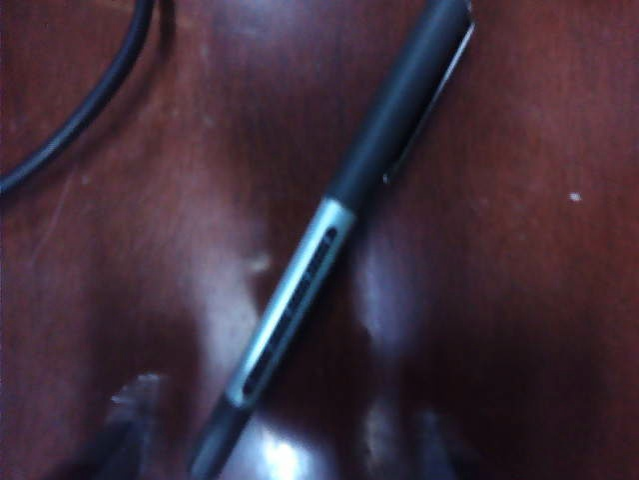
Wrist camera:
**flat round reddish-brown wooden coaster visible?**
No

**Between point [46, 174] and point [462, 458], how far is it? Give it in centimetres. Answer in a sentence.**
Between point [462, 458] and point [46, 174], the distance is 11.8 centimeters.

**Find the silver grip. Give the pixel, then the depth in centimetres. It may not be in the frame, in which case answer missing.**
[301, 290], 10.7 centimeters

